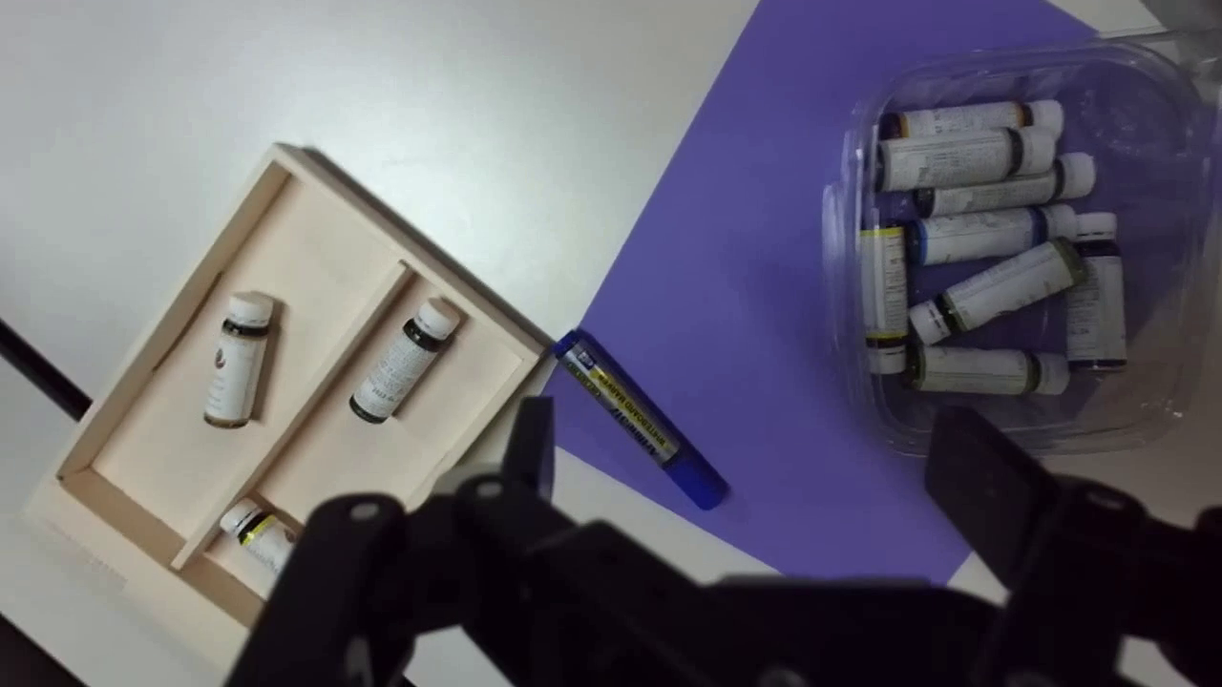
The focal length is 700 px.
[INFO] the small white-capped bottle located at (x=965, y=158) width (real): 2 centimeters
